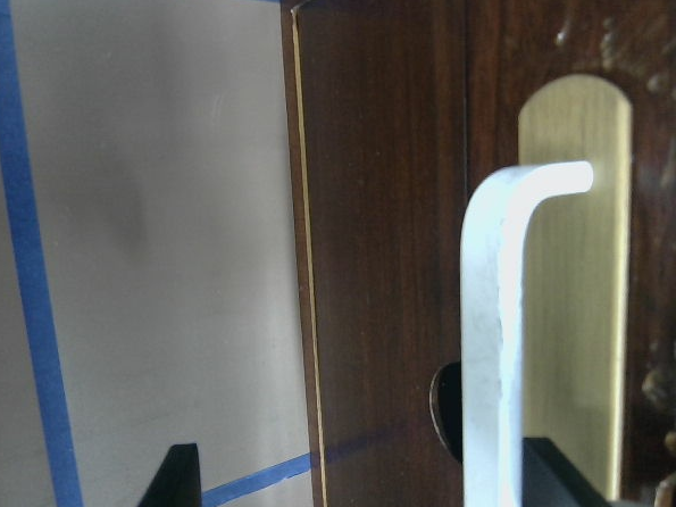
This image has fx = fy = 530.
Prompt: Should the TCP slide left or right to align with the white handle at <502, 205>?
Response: right

